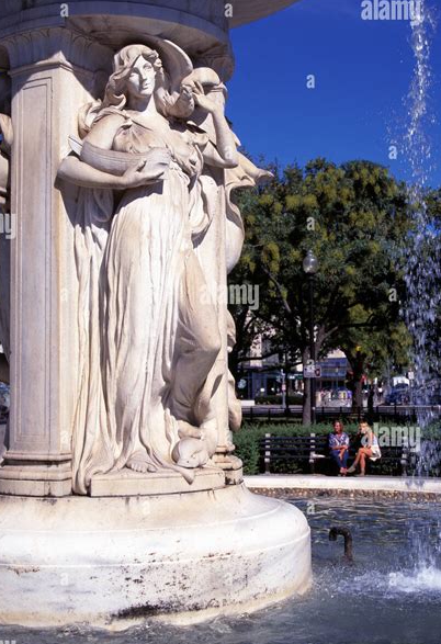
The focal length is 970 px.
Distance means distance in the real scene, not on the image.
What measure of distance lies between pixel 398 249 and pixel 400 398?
1605 inches

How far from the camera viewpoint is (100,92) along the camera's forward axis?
6.94m

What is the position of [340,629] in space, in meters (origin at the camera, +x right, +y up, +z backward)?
(0.72, -1.84, -5.81)

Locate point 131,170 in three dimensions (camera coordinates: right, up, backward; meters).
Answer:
(-0.59, 1.00, -6.43)

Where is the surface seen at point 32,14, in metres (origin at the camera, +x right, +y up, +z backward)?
(-1.29, 2.10, -6.64)

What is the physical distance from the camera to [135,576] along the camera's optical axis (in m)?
5.78

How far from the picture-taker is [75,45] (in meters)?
6.73

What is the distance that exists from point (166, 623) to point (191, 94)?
3603 mm

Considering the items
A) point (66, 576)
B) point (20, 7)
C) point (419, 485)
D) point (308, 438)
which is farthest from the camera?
point (308, 438)

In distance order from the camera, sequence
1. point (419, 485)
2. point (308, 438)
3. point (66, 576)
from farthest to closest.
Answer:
point (308, 438) > point (419, 485) > point (66, 576)

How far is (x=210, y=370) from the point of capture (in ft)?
22.1

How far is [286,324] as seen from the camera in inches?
1328

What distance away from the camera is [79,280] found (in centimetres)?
668

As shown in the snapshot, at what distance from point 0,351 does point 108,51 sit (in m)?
2.32

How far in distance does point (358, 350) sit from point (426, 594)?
33124mm

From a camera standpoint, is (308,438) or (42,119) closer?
(42,119)

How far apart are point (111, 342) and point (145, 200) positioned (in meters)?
1.00

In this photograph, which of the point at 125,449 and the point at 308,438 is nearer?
the point at 125,449

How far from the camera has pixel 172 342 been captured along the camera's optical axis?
21.7 feet

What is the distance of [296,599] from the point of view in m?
6.50

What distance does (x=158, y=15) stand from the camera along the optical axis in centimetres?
670

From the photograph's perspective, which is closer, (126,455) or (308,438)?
(126,455)

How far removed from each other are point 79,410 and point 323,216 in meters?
27.7
